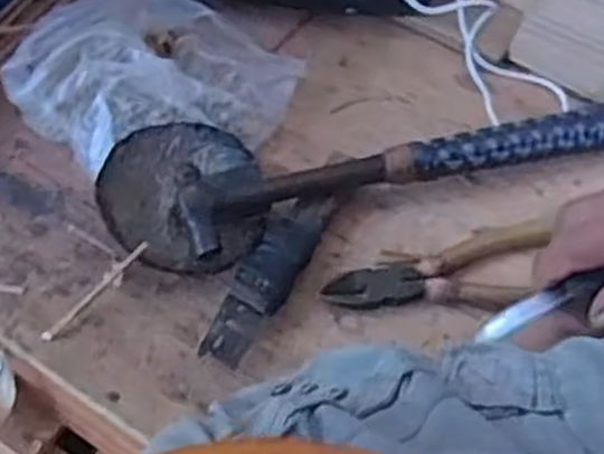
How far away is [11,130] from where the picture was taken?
21.07 inches

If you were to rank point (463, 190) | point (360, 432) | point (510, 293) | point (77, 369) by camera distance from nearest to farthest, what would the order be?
point (360, 432) < point (77, 369) < point (510, 293) < point (463, 190)

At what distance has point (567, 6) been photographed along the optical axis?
23.48 inches

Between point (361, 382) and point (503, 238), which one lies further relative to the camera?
point (503, 238)

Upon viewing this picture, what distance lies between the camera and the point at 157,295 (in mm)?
487

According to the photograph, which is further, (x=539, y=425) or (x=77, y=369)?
(x=77, y=369)

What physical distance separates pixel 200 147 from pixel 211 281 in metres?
0.084

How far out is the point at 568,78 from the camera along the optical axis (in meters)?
0.617

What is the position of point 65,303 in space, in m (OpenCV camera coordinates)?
(-0.127, 0.041, 0.472)

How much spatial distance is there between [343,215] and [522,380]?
7.27 inches

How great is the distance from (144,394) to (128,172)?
0.129 metres

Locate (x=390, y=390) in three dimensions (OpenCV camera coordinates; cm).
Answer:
(3.6, 6.8, 37.2)

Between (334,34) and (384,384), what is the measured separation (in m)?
0.319

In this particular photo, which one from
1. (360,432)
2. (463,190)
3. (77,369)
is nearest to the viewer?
(360,432)

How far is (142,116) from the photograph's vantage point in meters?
0.528

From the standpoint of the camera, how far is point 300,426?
0.354 m

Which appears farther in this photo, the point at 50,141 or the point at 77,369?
the point at 50,141

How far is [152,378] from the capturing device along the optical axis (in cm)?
45.8

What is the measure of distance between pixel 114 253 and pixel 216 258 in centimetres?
5.7

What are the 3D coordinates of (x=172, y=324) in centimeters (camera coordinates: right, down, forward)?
(-7.0, 5.3, 47.9)

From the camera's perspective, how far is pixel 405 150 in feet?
1.739

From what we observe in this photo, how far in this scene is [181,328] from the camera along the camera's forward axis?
18.85 inches

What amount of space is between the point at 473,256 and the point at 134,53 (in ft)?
0.753
